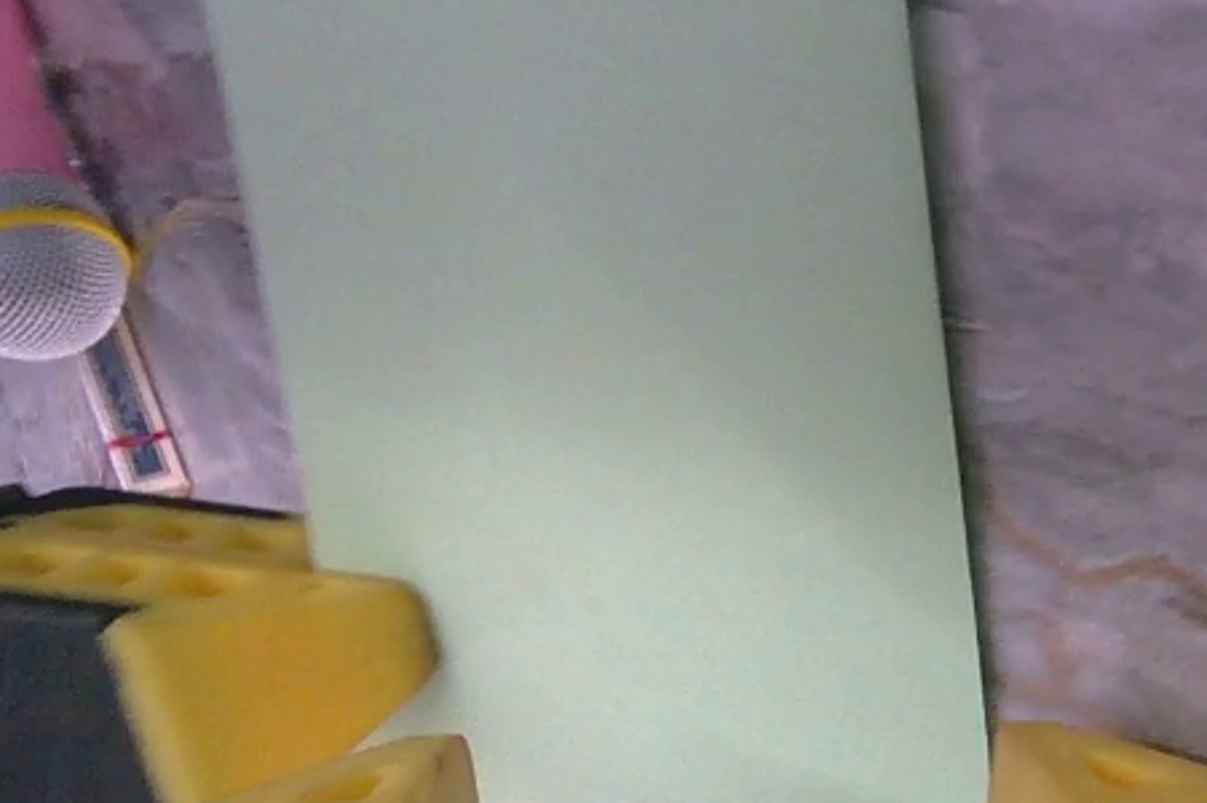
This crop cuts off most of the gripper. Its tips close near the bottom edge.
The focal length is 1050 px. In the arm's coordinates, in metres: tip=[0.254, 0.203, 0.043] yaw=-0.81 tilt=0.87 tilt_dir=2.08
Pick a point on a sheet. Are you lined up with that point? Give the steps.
Sheet: pixel (587, 277)
Spot straight below the gripper: (924, 674)
Offset right in the image: about -0.042 m
Offset up in the image: about 0.040 m
Image right, in the arm's axes = (cos(yaw), sin(yaw)) = (cos(-0.81), sin(-0.81)) = (0.689, -0.724)
Image up, in the arm's axes = (-sin(yaw), cos(yaw)) = (0.724, 0.689)
Move = offset right * image right + offset up * image up = -0.042 * (0.689, -0.724) + 0.040 * (0.724, 0.689) = (0.000, 0.058) m
Goal = tip + move = (0.254, 0.203) + (0.000, 0.058) = (0.254, 0.261) m
Length of the move = sqrt(0.000^2 + 0.058^2) = 0.058 m
Lined up (within 0.02 m)? 0.058 >= 0.02, so no
